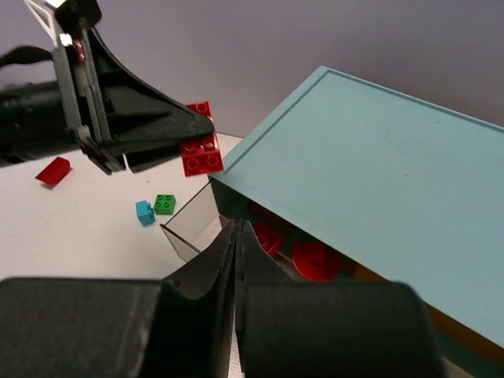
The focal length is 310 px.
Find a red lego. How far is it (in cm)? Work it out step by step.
Location: (270, 240)
Endpoints: (255, 225), (279, 249)
Size in the image = √((279 - 255)² + (249 - 225)²) = 34 px
Real size ≈ 3.7 cm
Depth = focal length × real size / size in the image = 310 × 3.7 / 34 = 33.7 cm
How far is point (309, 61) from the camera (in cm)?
49.1
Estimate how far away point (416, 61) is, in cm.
43.6
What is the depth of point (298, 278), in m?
0.32
